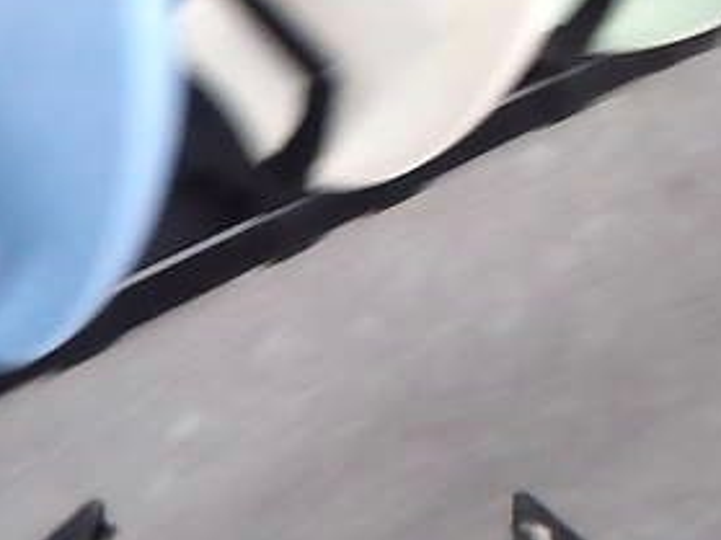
### Who's closer to the camera, pixel x=590, y=479 or pixel x=461, y=236?
Pixel x=590, y=479.

### How far are pixel x=461, y=236 and pixel x=649, y=515 from each other? Report lengths in cm.
Approximately 12.5 cm.

### Quick one: depth of pixel x=285, y=27? Report lengths in cm.
Approximately 40.1 cm.

### Measure the straight-line distance from pixel x=637, y=370 to pixel x=590, y=479. Report lengths in cm.
Approximately 4.9 cm.

### What's the depth of pixel x=637, y=370 in this frame? Report lengths in cm.
Approximately 41.6 cm.

### I need the actual distance from pixel x=285, y=27 to pixel x=577, y=432, not the on-screen one. Report lengths in cm.
Approximately 16.9 cm.

### distance from camera to pixel x=94, y=399? Report lengths in cm.
Approximately 38.8 cm.

